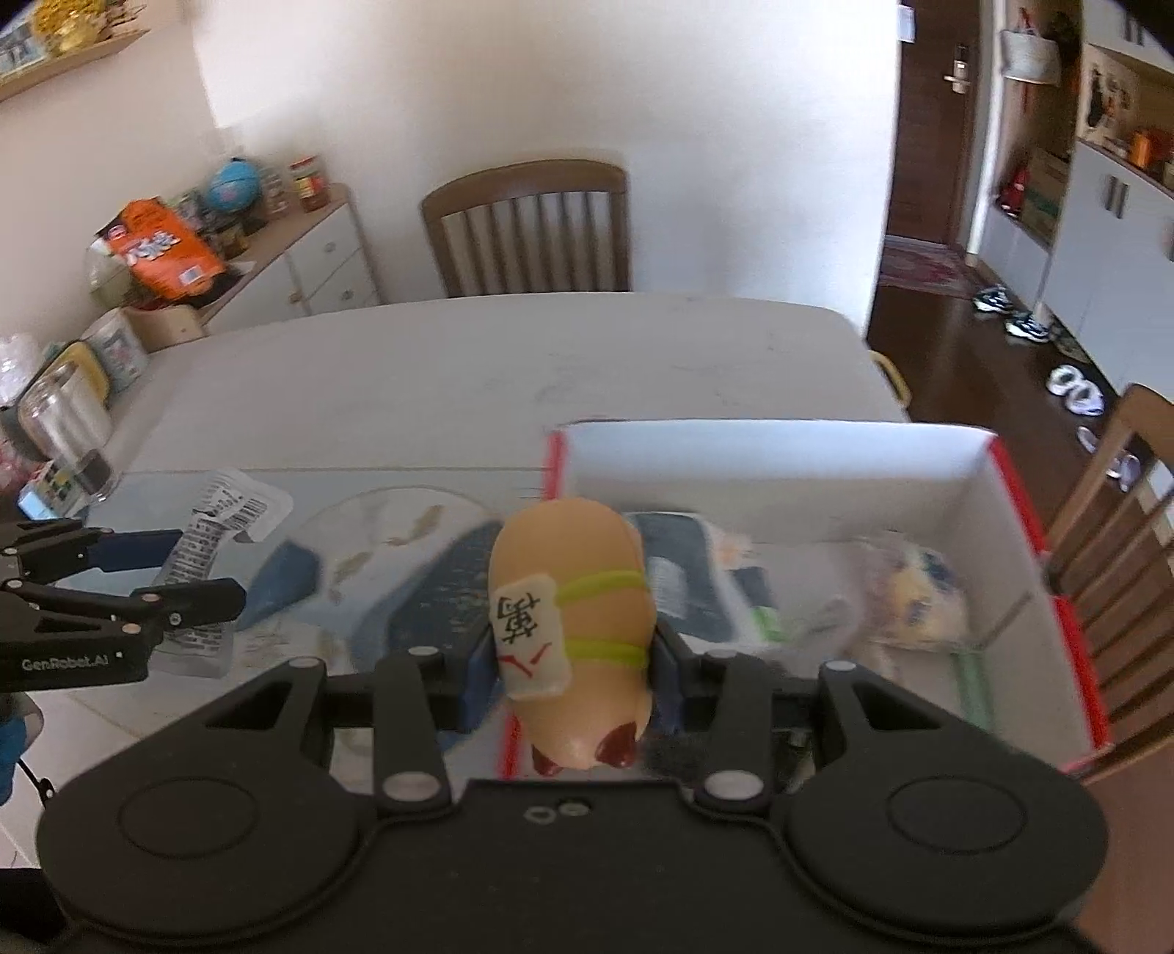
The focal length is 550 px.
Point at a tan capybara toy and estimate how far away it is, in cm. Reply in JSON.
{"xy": [572, 610], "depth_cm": 11.6}
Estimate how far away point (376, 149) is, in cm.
104.2
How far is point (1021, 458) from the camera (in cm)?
133.9
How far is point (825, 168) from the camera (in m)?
0.952
